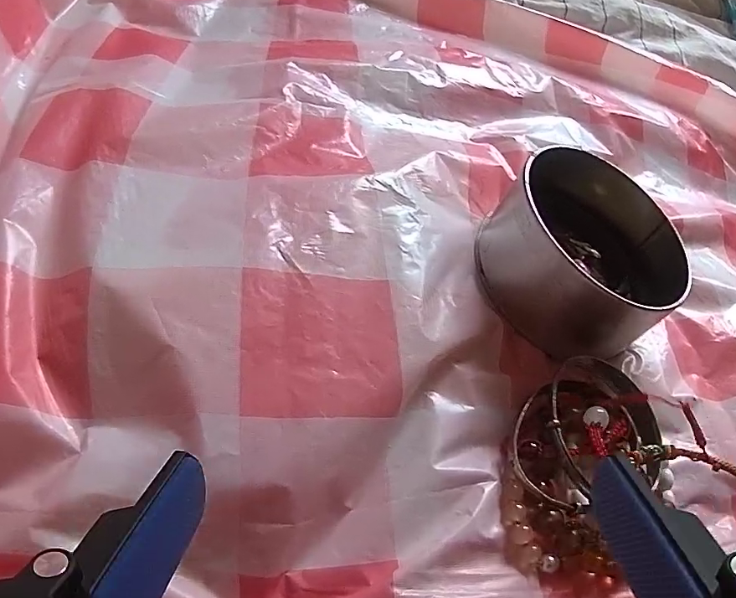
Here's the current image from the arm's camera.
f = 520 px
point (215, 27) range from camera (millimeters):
321
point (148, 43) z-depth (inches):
11.2
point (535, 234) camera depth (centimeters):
20.0
